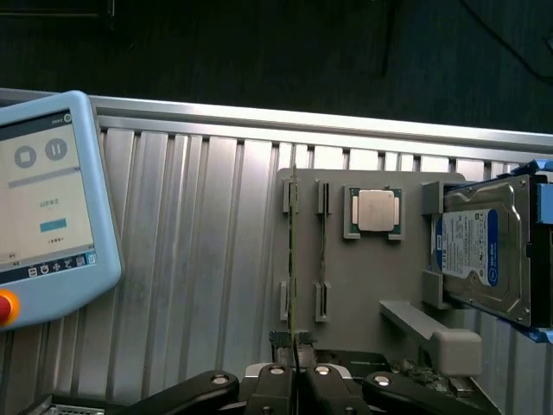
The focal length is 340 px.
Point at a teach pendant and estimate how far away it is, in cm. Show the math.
Position in the image: (43, 208)
Opposite edges: (60, 93), (60, 316)
Apparent size = 316 - 93 = 223 px
Physical size: about 22.8 cm
Depth = focal length * physical size / apparent size = 340 * 22.8 / 223 = 34.8 cm
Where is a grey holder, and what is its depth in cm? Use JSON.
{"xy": [371, 293], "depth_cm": 36.4}
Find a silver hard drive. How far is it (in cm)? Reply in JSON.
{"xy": [484, 251], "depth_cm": 26.5}
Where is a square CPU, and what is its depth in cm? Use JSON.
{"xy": [377, 210], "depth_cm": 35.6}
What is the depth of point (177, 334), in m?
0.373
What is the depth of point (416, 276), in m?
0.365
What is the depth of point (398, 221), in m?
0.358
